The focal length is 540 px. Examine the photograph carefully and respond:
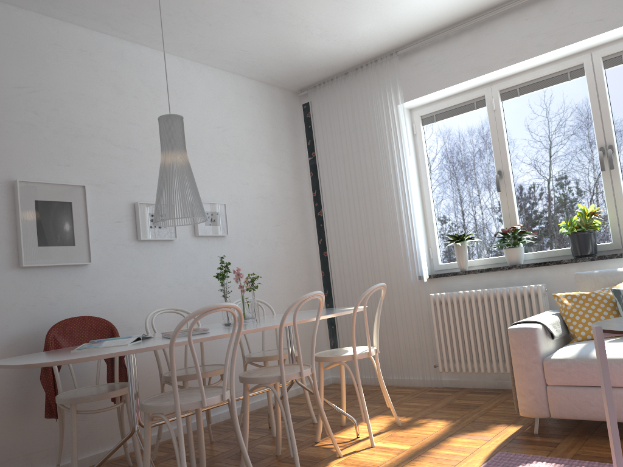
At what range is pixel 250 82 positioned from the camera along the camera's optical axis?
4954mm

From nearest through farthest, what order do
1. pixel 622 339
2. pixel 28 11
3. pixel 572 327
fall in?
pixel 622 339 < pixel 572 327 < pixel 28 11

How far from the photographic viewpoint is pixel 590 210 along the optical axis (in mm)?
3853

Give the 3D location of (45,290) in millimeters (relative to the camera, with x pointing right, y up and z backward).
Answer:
(-1627, -294, -3297)

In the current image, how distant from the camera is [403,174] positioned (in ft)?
15.1

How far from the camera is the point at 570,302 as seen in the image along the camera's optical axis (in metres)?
3.24

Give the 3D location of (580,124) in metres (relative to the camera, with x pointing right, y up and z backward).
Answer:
(2.01, 0.88, -4.04)

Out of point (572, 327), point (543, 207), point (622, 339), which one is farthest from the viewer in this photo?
point (543, 207)

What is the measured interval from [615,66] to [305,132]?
274 centimetres

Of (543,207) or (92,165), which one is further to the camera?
(543,207)

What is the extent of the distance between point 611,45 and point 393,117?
1686mm

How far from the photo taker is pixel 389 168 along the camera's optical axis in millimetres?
4719

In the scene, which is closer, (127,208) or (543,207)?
(127,208)

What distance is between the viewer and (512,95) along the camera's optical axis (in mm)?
4343

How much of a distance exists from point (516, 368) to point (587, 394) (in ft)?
1.20

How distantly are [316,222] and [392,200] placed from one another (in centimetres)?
96

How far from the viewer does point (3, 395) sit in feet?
9.98

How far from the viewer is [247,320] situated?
330 centimetres

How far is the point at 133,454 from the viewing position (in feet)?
11.5

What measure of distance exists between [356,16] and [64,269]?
2.73m

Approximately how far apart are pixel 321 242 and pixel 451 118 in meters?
1.69

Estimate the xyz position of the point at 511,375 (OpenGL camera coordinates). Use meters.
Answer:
(1.15, -0.76, -3.09)

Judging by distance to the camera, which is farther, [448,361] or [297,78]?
[297,78]
